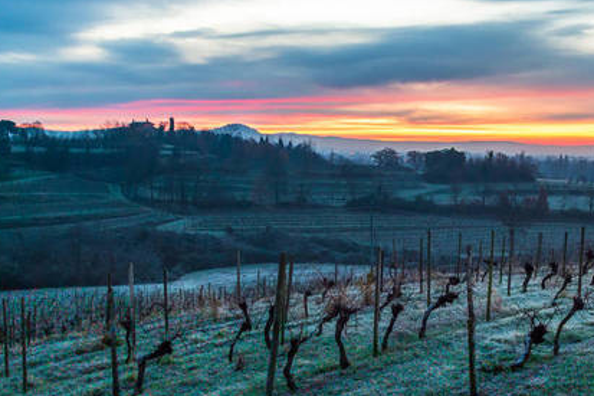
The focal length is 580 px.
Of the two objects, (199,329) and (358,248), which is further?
(358,248)

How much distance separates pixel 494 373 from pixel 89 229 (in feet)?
128

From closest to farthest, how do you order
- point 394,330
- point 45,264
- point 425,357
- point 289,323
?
point 425,357
point 394,330
point 289,323
point 45,264

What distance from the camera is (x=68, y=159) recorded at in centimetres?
7471

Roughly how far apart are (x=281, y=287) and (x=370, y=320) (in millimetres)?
5267

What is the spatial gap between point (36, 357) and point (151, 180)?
54.7 metres

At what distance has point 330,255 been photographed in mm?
38758

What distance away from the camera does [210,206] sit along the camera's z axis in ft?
188

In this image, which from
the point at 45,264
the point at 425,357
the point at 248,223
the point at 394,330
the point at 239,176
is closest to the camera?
the point at 425,357

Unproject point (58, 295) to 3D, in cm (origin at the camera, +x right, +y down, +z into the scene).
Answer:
(-1161, 484, 2934)

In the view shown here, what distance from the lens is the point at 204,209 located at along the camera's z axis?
56.5 metres

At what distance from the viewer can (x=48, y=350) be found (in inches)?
540

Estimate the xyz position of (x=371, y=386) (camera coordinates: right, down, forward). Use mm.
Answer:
(1041, 2615, 7887)

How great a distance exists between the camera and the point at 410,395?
736 cm

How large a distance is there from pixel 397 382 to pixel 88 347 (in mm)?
8247

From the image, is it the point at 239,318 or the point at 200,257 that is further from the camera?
the point at 200,257

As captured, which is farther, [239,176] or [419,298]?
[239,176]

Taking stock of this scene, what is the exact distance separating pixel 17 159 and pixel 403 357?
74561mm

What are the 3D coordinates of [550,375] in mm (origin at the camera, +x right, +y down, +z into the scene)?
(3365, 2352, 7386)

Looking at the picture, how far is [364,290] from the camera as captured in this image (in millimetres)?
15661

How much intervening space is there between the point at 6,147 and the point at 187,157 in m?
23.1

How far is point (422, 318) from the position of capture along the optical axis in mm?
11351

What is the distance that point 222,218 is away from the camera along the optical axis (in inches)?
2067
